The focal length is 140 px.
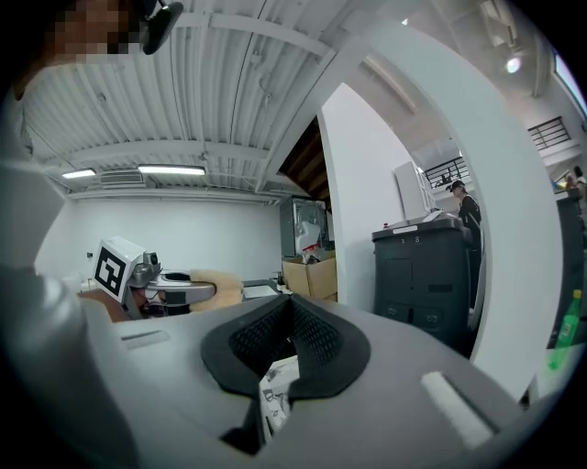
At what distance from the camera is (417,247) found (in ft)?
1.820

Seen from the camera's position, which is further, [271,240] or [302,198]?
[271,240]

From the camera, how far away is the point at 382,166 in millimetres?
1414

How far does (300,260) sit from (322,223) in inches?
29.18

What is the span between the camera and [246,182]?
3063 millimetres

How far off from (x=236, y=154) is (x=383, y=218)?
211.1 centimetres

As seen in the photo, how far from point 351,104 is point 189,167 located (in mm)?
2514

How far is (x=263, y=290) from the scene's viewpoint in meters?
1.355

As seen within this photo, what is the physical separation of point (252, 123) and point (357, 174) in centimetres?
149.4

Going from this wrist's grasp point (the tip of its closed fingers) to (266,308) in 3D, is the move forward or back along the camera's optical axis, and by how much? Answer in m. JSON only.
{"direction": "back", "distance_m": 0.021}

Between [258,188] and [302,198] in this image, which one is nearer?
[302,198]

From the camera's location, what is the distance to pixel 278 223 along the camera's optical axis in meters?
3.610

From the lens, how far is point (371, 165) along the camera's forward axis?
1.290 metres

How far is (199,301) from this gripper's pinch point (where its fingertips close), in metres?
0.162

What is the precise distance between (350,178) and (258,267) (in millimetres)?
2793

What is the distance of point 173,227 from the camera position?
98.38 inches

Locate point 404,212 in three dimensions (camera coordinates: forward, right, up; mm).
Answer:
(1428, 1367, 207)

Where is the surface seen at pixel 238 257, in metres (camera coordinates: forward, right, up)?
(3.022, -1.264, -0.664)

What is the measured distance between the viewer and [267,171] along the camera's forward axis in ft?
7.691

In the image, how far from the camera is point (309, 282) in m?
0.897

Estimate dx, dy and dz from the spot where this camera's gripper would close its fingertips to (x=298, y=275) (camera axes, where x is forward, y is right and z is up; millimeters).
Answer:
(912, 47, -298)

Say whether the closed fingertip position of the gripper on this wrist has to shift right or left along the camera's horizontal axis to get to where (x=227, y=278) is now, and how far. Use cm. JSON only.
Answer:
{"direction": "left", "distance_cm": 10.2}

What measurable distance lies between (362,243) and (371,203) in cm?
39.8

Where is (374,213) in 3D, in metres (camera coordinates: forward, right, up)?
(1.142, 0.732, 0.136)

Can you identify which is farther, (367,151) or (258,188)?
(258,188)

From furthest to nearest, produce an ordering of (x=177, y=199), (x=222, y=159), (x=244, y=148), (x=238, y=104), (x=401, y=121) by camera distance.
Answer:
1. (x=401, y=121)
2. (x=177, y=199)
3. (x=222, y=159)
4. (x=244, y=148)
5. (x=238, y=104)

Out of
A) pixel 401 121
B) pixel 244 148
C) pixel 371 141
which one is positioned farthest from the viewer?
pixel 401 121
